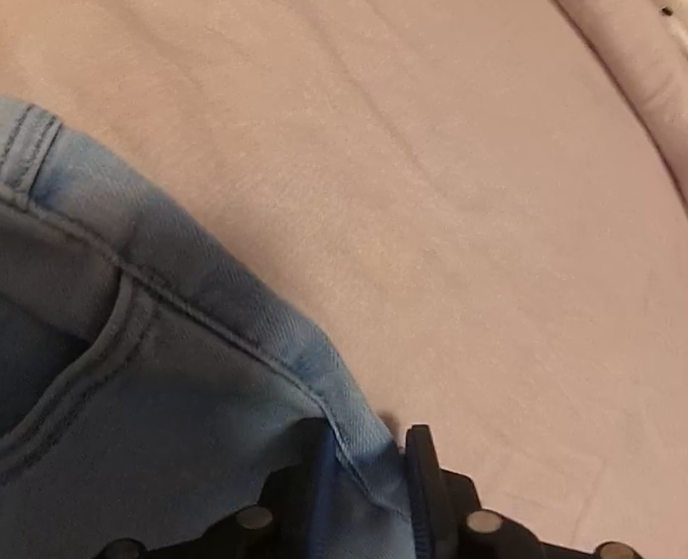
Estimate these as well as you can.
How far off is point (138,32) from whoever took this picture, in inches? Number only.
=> 5.1
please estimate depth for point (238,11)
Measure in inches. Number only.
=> 6.0
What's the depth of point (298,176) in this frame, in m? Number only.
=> 0.148
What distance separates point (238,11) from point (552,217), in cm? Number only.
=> 18.7
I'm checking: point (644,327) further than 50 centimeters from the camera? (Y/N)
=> N
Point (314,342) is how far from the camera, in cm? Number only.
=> 10.8
